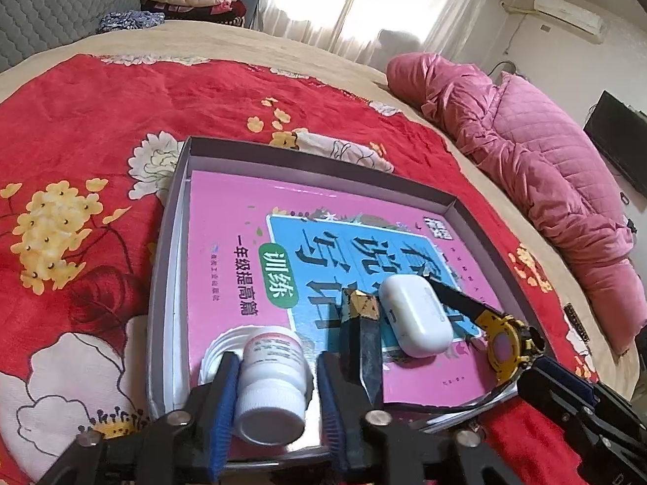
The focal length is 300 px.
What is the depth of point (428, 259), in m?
0.25
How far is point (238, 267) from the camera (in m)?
0.18
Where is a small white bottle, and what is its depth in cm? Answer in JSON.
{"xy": [270, 383], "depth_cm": 10.1}
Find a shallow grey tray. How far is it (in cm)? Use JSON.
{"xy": [166, 253], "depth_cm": 14.6}
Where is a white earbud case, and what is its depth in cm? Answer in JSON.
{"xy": [415, 317], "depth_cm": 17.0}
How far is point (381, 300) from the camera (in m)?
0.19
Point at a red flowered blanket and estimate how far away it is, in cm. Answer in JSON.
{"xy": [36, 144], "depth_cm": 19.3}
